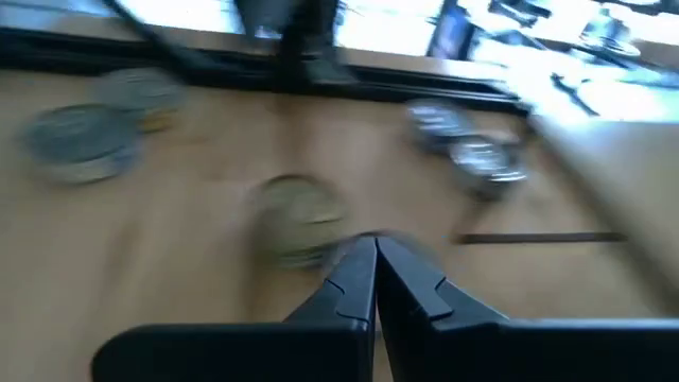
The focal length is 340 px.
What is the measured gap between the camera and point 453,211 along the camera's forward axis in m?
0.372

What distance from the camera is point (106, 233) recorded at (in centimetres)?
27.9

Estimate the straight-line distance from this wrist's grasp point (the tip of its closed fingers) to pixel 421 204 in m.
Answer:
0.272

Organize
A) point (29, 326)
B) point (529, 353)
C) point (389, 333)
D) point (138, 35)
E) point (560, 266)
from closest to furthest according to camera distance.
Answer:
1. point (529, 353)
2. point (389, 333)
3. point (29, 326)
4. point (560, 266)
5. point (138, 35)

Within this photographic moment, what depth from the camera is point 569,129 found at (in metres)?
0.510

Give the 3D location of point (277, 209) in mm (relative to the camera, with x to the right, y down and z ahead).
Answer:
(-58, 14, 289)

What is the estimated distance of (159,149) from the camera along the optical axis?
14.20 inches

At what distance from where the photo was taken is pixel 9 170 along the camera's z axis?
1.006 ft

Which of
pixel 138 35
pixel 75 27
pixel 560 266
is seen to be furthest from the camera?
pixel 75 27

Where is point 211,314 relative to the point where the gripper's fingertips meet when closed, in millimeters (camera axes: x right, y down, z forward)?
(-109, 70, 140)

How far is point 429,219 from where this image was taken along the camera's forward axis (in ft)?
1.174

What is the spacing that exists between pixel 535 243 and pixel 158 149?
0.406 meters

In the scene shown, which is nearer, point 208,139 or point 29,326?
point 29,326

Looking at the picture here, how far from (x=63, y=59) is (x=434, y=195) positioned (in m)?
0.472

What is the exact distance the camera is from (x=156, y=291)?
254 millimetres

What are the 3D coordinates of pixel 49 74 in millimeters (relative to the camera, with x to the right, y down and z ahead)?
(-364, -143, 418)

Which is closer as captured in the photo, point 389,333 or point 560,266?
point 389,333

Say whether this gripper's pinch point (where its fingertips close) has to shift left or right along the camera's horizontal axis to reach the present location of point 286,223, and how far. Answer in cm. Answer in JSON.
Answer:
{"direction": "left", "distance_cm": 5.9}

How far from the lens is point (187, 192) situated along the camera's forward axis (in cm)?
32.5

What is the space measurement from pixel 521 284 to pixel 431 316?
30.4 centimetres

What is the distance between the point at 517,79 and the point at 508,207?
1.107ft

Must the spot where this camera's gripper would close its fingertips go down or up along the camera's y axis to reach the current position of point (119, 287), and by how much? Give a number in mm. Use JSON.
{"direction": "down", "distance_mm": 51}

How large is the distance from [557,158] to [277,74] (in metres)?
0.405

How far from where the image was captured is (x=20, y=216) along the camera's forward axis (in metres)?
0.276

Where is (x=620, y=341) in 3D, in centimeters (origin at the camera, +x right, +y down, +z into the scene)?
(2.8, 1.5, 3.5)

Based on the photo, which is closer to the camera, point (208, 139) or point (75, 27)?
point (208, 139)

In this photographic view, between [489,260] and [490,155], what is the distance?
13.2 centimetres
